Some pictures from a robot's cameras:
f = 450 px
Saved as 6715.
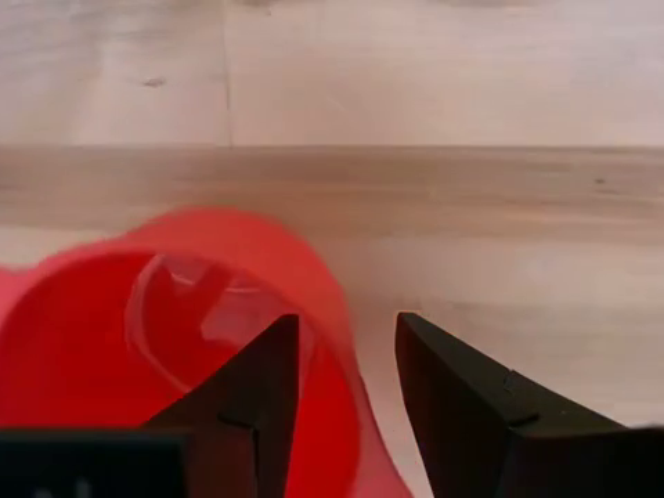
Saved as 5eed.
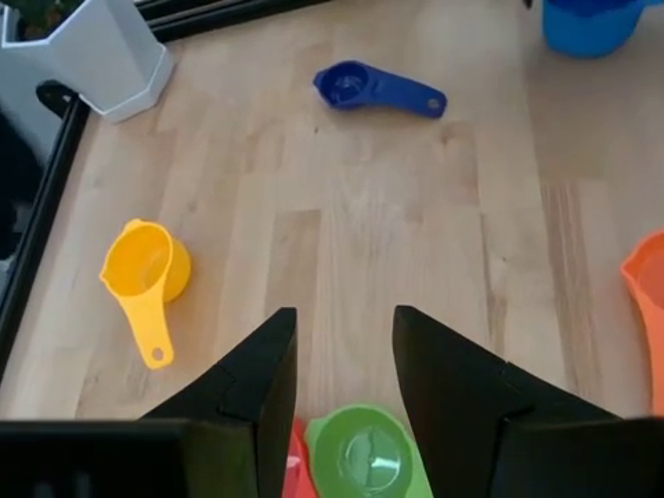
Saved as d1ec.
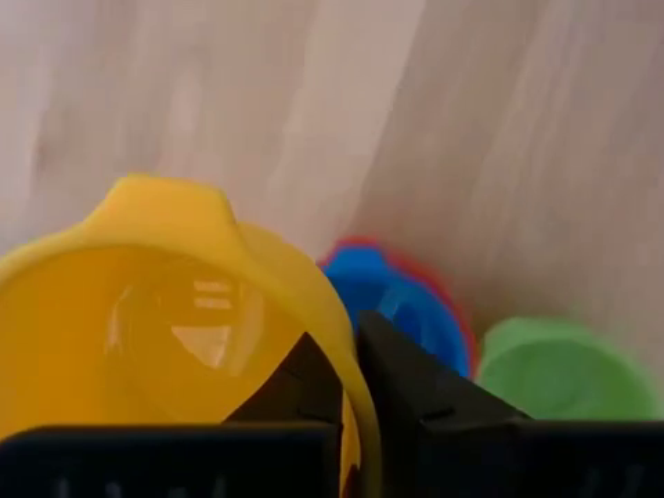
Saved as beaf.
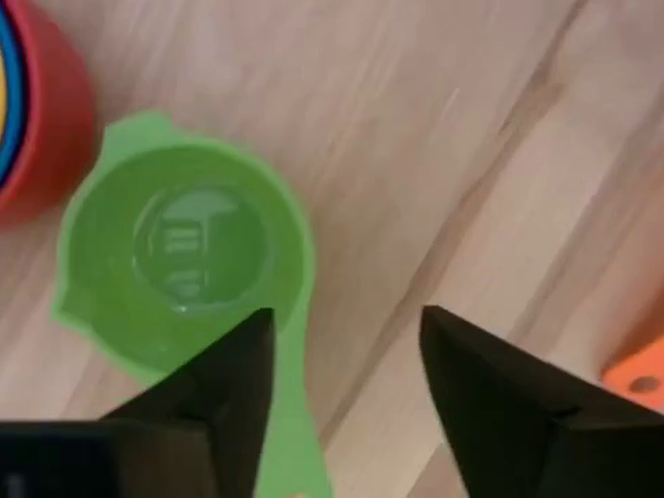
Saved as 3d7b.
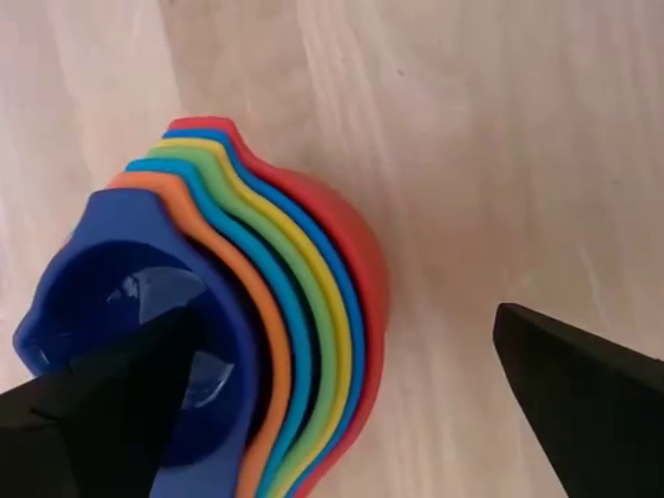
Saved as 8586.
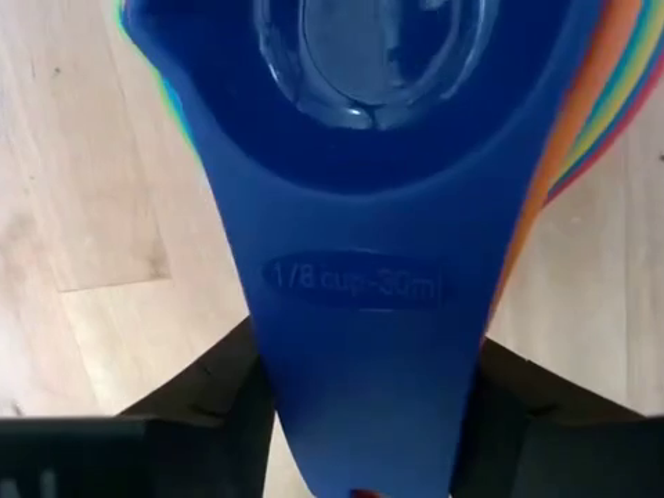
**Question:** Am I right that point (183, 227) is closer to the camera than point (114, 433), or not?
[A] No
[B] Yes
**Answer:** [A]

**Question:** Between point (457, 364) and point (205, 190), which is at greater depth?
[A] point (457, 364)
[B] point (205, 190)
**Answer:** [B]

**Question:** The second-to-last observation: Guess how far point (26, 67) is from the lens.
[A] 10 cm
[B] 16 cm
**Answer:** [B]

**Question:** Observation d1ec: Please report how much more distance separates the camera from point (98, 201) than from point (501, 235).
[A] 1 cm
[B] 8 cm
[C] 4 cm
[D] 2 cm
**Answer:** [C]

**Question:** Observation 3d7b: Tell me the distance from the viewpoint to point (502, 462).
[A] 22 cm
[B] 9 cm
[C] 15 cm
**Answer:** [C]

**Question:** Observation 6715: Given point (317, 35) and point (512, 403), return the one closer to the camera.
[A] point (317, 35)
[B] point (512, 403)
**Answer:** [B]

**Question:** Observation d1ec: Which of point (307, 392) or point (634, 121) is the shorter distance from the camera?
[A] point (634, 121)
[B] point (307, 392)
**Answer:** [B]

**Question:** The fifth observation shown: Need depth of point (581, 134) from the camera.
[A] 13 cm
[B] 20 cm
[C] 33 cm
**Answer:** [A]

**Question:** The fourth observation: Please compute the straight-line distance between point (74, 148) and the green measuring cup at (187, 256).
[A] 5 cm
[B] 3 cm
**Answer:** [A]

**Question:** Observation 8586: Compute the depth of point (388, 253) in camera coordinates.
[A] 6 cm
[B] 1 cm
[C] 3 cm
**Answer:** [A]

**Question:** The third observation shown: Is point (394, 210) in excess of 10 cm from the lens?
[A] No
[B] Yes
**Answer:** [B]

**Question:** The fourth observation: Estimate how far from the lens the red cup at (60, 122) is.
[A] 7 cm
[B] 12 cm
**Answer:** [B]

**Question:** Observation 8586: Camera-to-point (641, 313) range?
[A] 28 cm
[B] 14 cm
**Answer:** [B]

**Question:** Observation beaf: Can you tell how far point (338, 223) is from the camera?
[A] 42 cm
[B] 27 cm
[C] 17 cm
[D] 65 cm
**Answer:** [C]

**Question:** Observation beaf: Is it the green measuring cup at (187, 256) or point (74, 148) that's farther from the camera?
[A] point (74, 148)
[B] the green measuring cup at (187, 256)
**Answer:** [B]

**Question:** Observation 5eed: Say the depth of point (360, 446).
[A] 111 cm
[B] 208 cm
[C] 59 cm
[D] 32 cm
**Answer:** [D]

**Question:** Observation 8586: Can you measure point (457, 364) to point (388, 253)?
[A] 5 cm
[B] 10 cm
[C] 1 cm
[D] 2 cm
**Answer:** [D]

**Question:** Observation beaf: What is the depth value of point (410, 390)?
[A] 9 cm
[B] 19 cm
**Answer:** [B]

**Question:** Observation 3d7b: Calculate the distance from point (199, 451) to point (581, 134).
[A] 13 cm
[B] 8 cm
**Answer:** [A]

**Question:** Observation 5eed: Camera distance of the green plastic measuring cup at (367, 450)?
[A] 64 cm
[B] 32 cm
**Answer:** [B]

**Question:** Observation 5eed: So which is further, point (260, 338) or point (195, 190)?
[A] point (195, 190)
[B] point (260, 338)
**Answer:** [A]

